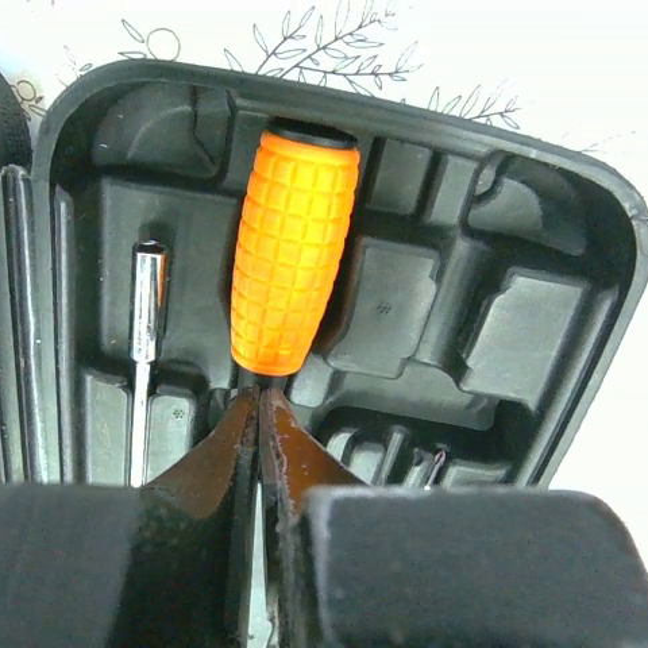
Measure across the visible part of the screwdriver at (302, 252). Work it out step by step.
Real span ≈ 2.5 cm
Endpoints: (238, 238), (338, 261)
Apparent span = √((338 - 238)² + (261 - 238)²) = 103 px
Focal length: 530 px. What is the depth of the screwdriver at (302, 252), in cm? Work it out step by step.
Depth = focal length · real span / apparent span = 530 · 2.5 / 103 = 12.9 cm
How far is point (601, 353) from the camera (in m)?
0.133
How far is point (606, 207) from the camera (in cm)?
11.9
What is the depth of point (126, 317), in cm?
14.7
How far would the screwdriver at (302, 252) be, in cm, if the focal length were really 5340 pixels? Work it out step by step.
Depth = focal length · real span / apparent span = 5340 · 2.5 / 103 = 129.6 cm
